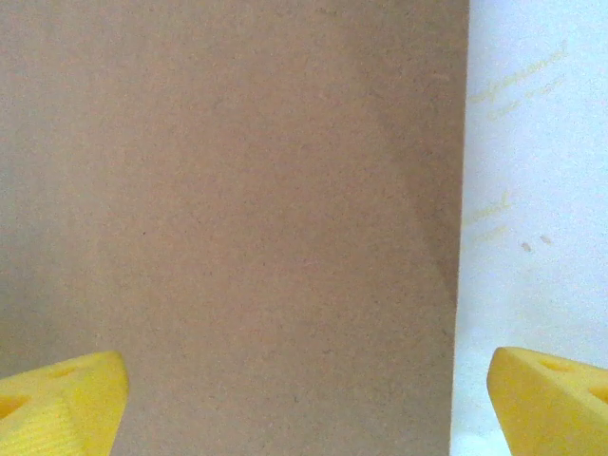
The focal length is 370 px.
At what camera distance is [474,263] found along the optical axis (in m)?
0.11

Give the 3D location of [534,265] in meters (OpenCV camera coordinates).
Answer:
(0.069, 0.011, 0.109)

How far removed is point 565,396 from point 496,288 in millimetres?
48

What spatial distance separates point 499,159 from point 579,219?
0.03 m

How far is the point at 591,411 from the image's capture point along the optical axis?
62mm

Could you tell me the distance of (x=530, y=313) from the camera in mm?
109

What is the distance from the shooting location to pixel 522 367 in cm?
8.0

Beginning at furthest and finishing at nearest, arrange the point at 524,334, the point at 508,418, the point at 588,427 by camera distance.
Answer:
the point at 524,334
the point at 508,418
the point at 588,427

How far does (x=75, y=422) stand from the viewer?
7.4 cm

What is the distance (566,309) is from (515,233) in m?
0.03

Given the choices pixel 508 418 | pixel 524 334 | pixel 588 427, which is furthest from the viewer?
pixel 524 334

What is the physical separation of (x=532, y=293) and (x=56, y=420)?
0.400 ft

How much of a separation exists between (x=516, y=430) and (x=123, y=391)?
0.308ft

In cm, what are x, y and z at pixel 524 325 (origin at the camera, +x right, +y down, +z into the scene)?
(6.7, 2.9, 11.0)

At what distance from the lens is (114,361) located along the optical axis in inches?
3.52

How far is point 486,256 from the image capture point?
11.3cm

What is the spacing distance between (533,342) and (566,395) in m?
0.05

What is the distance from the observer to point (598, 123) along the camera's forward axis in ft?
0.33

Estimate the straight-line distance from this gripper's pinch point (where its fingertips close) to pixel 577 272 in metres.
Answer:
0.08

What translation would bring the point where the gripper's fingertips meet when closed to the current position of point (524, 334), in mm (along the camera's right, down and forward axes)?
(65, -4, 17)

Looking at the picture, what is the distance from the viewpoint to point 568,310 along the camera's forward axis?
0.347ft

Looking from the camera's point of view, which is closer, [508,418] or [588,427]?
[588,427]

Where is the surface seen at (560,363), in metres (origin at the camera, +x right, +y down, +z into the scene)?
(0.056, 0.029, 0.080)

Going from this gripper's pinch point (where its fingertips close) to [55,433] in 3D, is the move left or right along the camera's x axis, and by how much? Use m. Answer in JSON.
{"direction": "left", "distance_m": 0.047}

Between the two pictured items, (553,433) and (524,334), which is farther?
(524,334)
